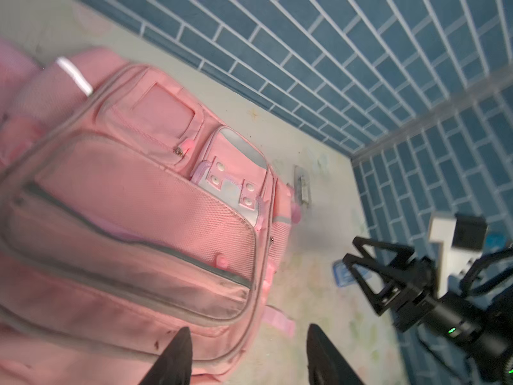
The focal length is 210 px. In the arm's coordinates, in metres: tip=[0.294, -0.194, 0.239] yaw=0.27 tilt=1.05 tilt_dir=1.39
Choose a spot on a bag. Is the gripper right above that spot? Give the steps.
Bag: at (120, 213)
Where the gripper would land: (153, 326)
Gap right in the picture ≈ -0.045 m
Gap up in the picture ≈ 0.093 m
Picture right, in the arm's axes = (cos(yaw), sin(yaw)) = (cos(0.27), sin(0.27)) = (0.964, 0.267)
Picture up, in the arm's axes = (-sin(yaw), cos(yaw)) = (-0.267, 0.964)
Move = gap right × picture right + gap up × picture up = -0.045 × (0.964, 0.267) + 0.093 × (-0.267, 0.964) = (-0.068, 0.078) m
Target = tip + move = (0.294, -0.194) + (-0.068, 0.078) = (0.226, -0.116) m
Distance to move = √((-0.068)² + 0.078²) = 0.103 m
Lined up (within 0.02 m)? 0.103 ≥ 0.02, so no
